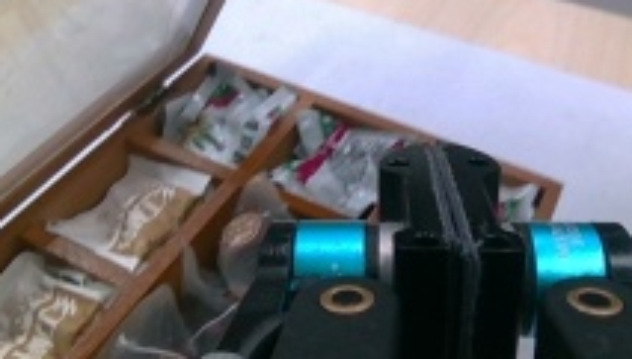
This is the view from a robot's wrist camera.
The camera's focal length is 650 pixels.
d(the tea bags at <137, 218>, pixel <226, 132>)	61 millimetres
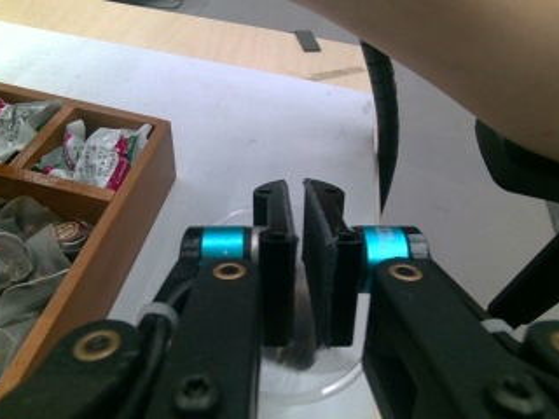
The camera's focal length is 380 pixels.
d(pixel <549, 343>, pixel <213, 283>)	54 millimetres
